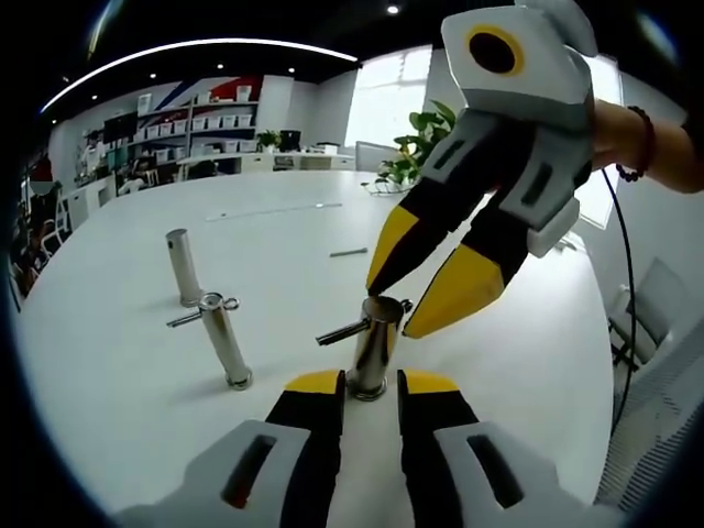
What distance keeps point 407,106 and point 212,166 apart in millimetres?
3220

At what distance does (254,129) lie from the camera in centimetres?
408.5

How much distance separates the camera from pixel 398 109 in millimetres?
3024

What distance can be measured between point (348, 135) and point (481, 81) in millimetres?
4799

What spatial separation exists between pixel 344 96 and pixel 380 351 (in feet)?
17.362

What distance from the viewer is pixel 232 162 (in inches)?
140.41

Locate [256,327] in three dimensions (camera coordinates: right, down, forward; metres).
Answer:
(-0.084, 0.046, 0.162)

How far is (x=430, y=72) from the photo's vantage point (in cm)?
229.3

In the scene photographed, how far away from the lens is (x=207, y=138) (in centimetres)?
349.2

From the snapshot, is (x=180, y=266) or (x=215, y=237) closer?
(x=180, y=266)

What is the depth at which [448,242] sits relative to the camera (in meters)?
0.397

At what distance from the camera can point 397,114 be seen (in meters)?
3.071

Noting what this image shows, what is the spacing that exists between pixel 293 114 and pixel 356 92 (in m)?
1.919

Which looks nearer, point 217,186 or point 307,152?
point 217,186

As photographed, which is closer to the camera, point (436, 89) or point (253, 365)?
point (253, 365)

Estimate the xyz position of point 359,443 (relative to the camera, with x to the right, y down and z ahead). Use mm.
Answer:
(-4, 94, 99)

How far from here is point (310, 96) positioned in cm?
466.8

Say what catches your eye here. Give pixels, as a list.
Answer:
- white tabletop (120, 329)
